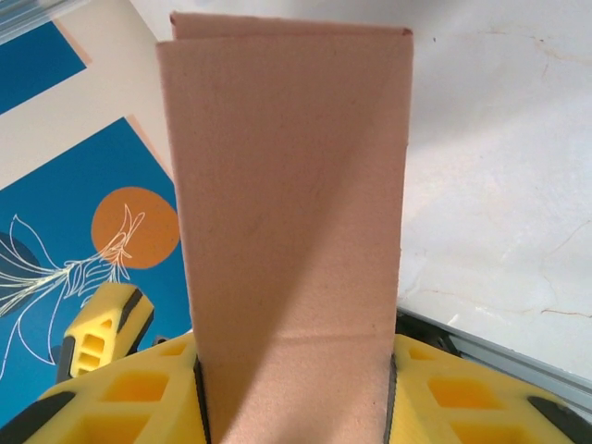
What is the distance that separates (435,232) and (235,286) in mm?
271

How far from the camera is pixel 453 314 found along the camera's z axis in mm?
377

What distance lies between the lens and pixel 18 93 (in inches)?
25.17

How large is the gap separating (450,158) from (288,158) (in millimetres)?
204

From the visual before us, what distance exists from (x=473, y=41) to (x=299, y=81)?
0.512 ft

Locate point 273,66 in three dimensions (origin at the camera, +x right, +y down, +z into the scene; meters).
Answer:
(-0.004, -0.027, 0.062)

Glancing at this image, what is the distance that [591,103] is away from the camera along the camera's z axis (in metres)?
0.151

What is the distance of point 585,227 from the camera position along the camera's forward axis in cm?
18.9

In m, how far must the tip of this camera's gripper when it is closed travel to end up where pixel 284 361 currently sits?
0.017

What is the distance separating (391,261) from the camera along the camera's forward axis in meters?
0.073

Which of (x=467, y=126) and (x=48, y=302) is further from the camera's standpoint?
(x=48, y=302)

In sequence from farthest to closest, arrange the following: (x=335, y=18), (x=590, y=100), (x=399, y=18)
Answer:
(x=335, y=18) → (x=399, y=18) → (x=590, y=100)

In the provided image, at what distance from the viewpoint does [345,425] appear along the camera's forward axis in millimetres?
83

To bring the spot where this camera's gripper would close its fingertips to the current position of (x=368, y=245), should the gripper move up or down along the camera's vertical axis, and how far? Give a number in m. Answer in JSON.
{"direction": "up", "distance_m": 0.029}

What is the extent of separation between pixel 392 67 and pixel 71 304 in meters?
0.758

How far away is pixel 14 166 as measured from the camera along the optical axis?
63.9 centimetres

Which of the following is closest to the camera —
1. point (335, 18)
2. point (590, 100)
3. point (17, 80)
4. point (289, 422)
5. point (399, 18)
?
point (289, 422)

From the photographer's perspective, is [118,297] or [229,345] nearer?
[229,345]

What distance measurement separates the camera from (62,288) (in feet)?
2.159

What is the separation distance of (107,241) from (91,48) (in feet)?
1.188

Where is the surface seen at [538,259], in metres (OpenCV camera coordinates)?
(0.156, 0.024, 0.230)

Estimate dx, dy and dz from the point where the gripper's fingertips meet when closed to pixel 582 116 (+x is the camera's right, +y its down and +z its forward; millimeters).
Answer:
(124, -80, 63)

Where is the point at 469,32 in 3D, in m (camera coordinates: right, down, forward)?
(0.085, -0.092, 0.174)

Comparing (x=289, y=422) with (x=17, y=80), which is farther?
(x=17, y=80)

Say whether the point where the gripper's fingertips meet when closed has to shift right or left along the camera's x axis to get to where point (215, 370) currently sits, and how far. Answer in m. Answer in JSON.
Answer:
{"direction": "left", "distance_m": 0.018}

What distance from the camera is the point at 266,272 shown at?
2.83 inches
